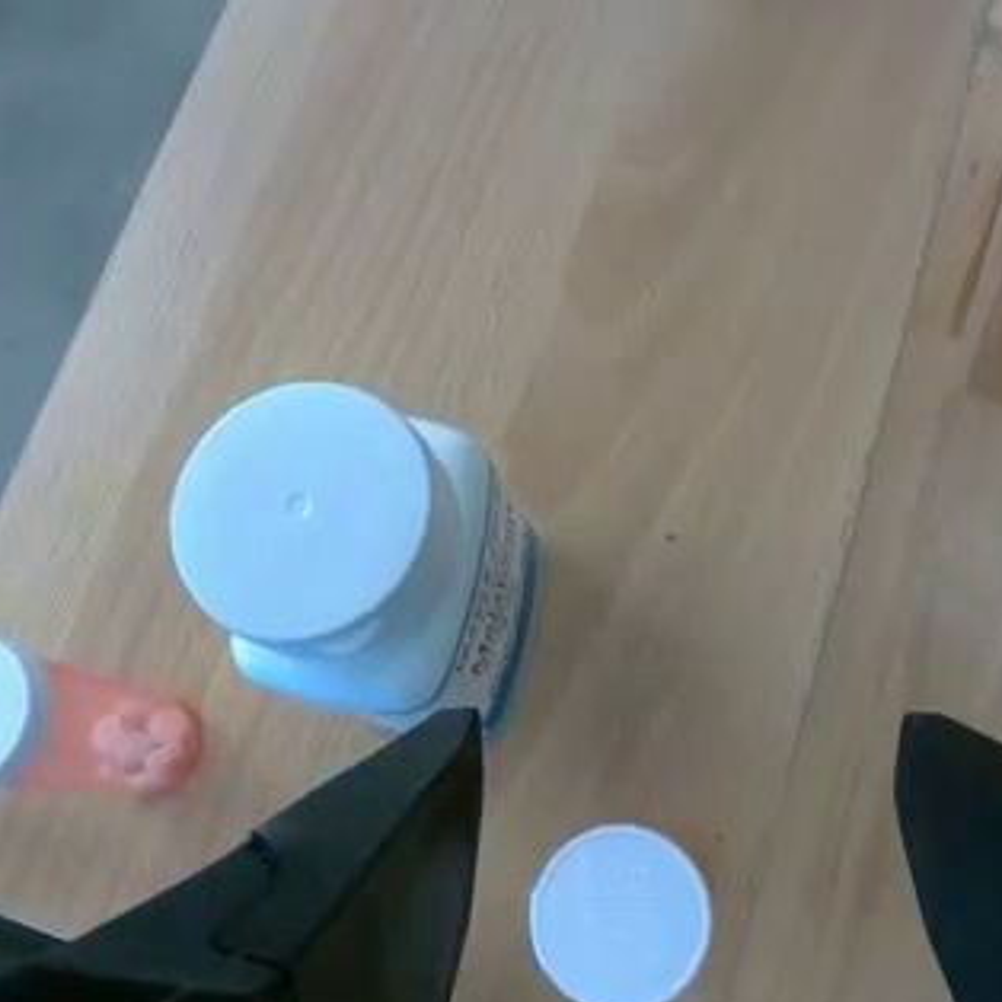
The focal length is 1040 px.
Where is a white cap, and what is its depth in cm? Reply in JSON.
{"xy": [620, 895], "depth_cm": 14.9}
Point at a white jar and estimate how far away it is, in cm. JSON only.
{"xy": [349, 537], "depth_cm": 14.4}
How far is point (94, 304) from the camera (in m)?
0.256
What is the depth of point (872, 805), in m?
0.347
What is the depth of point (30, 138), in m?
1.523
